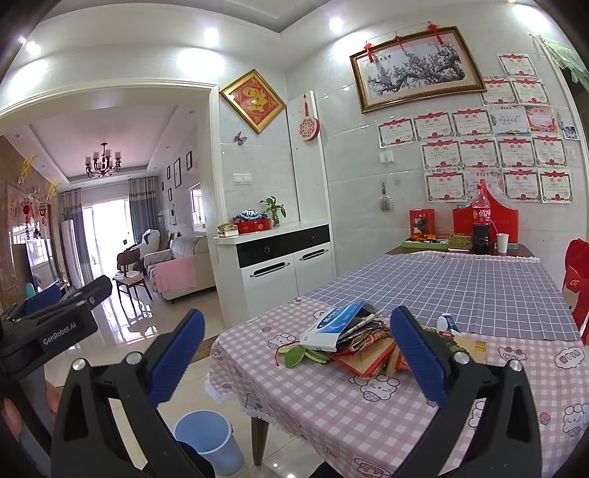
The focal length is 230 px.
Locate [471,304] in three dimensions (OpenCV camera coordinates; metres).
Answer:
(0.460, 0.153, 0.452)

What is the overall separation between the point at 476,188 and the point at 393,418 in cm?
140.7

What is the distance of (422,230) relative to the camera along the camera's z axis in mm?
1276

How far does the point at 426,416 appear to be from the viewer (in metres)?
0.201

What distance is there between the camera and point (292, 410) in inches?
10.58

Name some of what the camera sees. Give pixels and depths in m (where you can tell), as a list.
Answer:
- blue bin [206, 439]
- tabletop [387, 401]: 0.254 m
- blue-white box [333, 325]: 0.383 m

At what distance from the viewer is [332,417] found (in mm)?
246

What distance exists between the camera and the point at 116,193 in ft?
14.521

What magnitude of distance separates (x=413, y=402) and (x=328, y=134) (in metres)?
1.910

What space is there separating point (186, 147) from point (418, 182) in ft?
11.876

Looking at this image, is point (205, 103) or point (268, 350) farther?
point (205, 103)

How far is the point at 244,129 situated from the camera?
1668mm

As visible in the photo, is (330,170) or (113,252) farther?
(113,252)

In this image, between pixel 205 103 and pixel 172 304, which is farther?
pixel 172 304

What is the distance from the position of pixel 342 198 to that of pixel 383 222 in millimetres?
402

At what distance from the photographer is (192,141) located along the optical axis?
310.1 cm

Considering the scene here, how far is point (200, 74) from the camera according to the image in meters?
1.321

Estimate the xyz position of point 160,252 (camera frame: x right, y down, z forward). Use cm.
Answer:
(-253.4, 11.5, 370.1)
